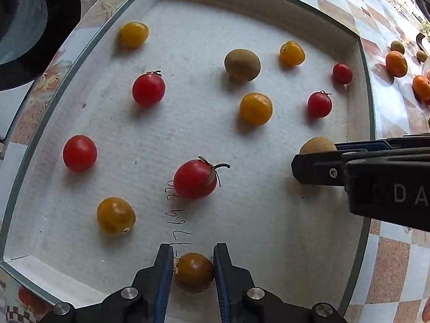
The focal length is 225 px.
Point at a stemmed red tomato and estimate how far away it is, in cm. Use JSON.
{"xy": [195, 179], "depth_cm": 11.6}
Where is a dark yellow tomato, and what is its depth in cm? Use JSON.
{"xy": [194, 272], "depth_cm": 11.2}
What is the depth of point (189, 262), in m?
0.12
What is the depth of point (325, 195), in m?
0.14
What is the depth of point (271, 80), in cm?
15.1
